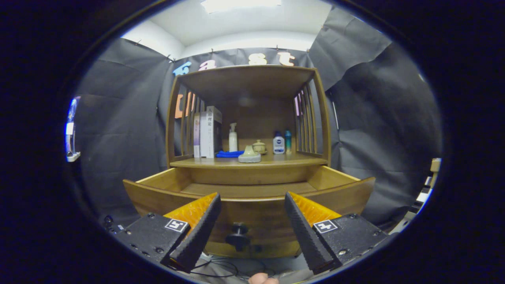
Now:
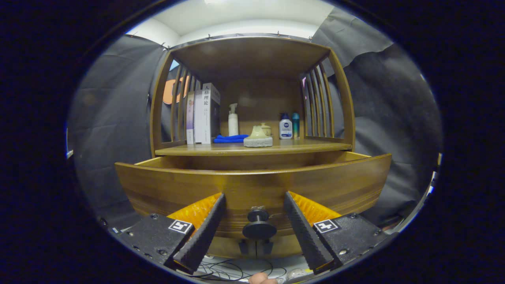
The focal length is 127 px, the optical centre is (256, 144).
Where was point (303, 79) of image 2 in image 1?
[295, 98]
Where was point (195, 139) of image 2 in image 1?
[200, 154]
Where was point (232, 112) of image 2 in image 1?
[232, 130]
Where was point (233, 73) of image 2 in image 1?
[232, 95]
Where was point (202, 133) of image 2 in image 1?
[206, 149]
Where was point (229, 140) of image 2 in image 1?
[229, 155]
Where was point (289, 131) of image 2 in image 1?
[282, 147]
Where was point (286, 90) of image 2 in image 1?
[280, 109]
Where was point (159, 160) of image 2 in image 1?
[171, 171]
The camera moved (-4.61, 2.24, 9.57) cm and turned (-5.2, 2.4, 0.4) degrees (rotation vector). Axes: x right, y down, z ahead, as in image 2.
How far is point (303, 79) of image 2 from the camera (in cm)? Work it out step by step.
In image 1: (295, 98)
Lens distortion: too large to triangulate
Depth ~ 51.5 cm
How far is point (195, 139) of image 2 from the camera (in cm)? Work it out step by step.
In image 1: (200, 154)
Lens distortion: too large to triangulate
Depth ~ 42.9 cm
